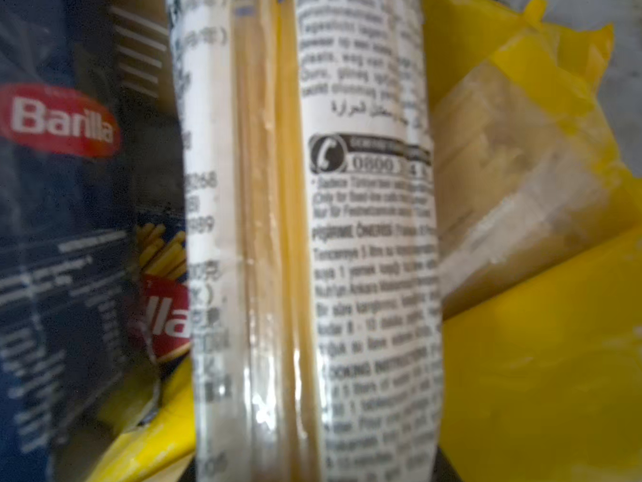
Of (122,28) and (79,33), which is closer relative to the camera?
(79,33)

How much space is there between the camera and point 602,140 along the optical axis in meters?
0.09

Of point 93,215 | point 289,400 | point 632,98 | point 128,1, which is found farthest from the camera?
point 632,98

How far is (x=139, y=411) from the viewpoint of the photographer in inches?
4.08

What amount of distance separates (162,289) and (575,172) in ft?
0.46

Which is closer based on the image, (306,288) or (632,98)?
(306,288)

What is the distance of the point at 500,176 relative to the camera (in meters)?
0.09

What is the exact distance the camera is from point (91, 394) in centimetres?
8.0

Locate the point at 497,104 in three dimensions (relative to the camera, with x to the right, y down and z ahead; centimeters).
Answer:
(4.8, -3.5, 8.7)

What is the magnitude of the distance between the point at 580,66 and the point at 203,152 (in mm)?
145

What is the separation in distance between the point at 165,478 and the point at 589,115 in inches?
7.06

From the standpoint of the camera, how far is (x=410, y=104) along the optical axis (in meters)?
0.06

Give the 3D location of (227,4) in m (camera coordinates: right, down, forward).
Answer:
(-0.018, -0.042, 0.059)

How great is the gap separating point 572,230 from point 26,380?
135 mm

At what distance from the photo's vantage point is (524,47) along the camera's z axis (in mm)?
85

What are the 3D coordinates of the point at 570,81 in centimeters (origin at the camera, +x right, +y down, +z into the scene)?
(6.8, -4.1, 8.6)

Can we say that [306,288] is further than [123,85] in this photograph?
No

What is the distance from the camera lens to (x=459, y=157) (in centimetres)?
9.0

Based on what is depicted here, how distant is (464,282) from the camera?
9.5cm

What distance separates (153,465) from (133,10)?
159 millimetres

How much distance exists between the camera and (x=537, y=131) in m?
0.09

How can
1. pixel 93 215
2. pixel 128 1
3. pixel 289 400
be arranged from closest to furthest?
pixel 289 400
pixel 93 215
pixel 128 1
